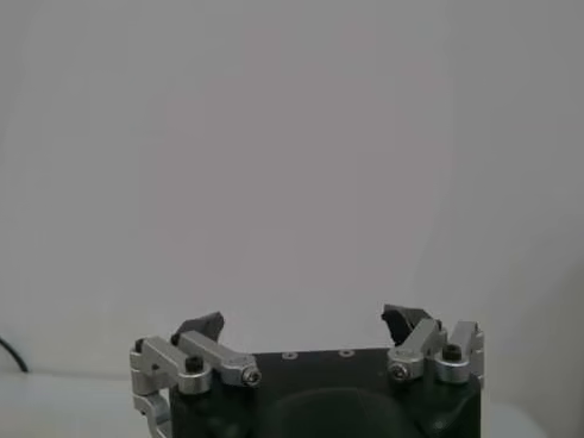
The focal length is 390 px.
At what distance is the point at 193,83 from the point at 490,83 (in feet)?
1.225

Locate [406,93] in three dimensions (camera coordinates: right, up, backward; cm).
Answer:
(14.1, 15.5, -49.0)

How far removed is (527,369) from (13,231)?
75.4 centimetres

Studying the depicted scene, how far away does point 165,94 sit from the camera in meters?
0.526

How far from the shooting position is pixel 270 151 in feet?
1.700

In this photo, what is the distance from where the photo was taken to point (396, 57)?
48.7 cm

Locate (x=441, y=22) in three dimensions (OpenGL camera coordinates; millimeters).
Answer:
(181, 237, -478)

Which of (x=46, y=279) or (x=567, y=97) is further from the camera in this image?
(x=46, y=279)

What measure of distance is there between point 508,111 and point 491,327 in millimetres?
275

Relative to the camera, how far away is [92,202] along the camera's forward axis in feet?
1.823

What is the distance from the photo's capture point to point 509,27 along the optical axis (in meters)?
0.469

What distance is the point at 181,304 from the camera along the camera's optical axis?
561 millimetres

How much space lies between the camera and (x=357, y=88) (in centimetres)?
49.6

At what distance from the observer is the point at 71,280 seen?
57.5cm

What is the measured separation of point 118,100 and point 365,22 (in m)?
0.343

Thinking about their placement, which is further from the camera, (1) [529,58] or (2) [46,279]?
(2) [46,279]

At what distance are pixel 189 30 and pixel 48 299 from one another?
0.445 m

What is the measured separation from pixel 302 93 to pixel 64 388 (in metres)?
0.527

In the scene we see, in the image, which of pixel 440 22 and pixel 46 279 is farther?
pixel 46 279

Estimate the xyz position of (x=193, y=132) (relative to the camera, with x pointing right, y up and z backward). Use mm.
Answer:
(-134, 116, -527)

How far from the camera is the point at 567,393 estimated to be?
0.513 metres
